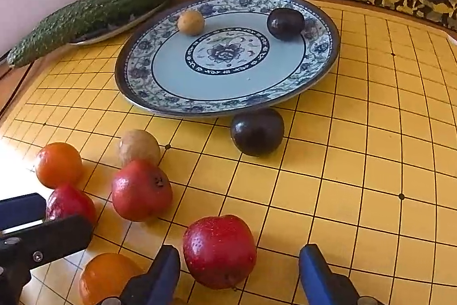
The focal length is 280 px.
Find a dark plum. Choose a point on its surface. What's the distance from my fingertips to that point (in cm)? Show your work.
Where the fingertips would meet: pixel (244, 255), depth ≈ 12.9 cm
Dark plum: pixel (257, 131), depth ≈ 14.1 cm
Forward = object depth − fingertip depth = 14.1 − 12.9 = 1.2 cm
Right of the fingertips ≈ 0.7 cm
Down from the fingertips ≈ -6.2 cm
Distance = √(forward² + right² + down²) = √(1.2² + 0.7² + (-6.2)²) = 6.4 cm
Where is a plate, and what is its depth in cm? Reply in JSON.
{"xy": [311, 76], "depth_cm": 16.2}
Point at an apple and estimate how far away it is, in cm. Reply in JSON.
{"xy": [219, 251], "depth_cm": 10.4}
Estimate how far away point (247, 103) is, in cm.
16.3
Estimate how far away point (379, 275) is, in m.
0.116
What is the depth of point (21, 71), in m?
0.280
